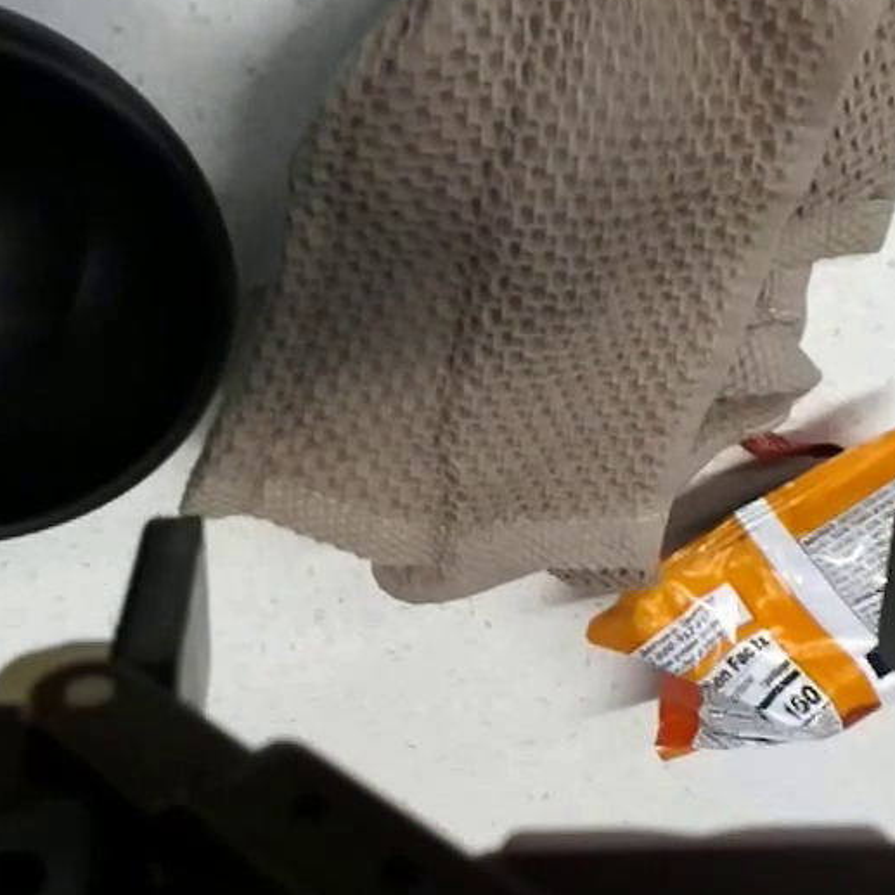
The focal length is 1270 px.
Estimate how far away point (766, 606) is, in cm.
37.1
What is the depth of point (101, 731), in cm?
11.0
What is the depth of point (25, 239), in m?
0.287
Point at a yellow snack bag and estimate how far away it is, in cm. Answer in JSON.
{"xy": [755, 615], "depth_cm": 37.0}
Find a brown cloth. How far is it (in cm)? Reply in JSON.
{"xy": [617, 134], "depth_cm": 25.9}
